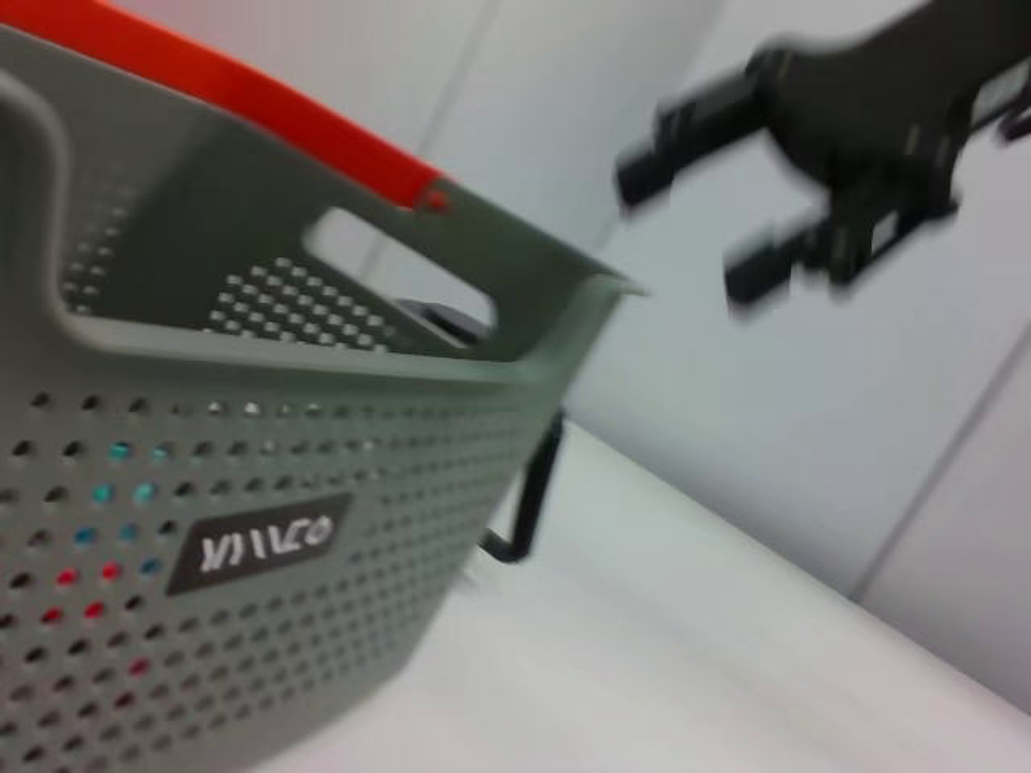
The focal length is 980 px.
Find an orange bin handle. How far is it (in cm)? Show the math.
Pixel: (91, 28)
Edge pixels: (212, 106), (233, 60)
Size in the image = sqrt((233 - 212)^2 + (106 - 60)^2) = 51 px
Physical size: about 2.3 cm
Distance from the camera = focal length * physical size / size in the image = 980 * 2.3 / 51 = 44.2 cm
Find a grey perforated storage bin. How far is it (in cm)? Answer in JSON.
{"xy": [248, 503], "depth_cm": 23.8}
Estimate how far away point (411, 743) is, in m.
0.385
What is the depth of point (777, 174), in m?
0.925
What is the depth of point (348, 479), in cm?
26.9
